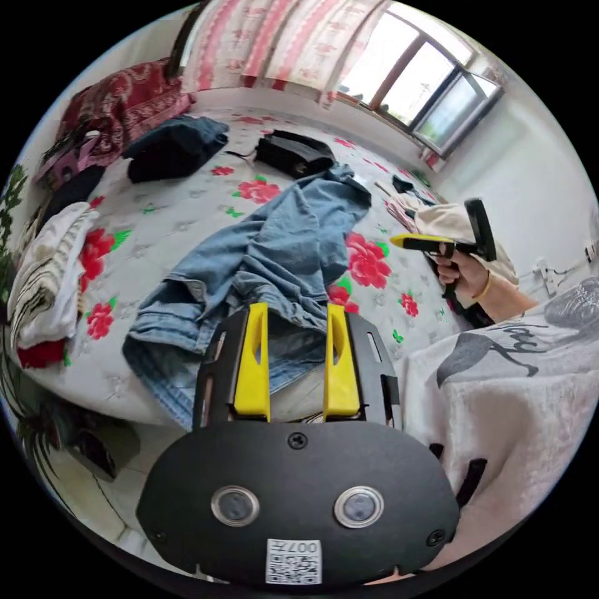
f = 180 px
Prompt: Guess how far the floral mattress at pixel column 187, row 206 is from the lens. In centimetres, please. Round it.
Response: 38 centimeters

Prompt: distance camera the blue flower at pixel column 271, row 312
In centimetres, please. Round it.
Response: no blue flower visible

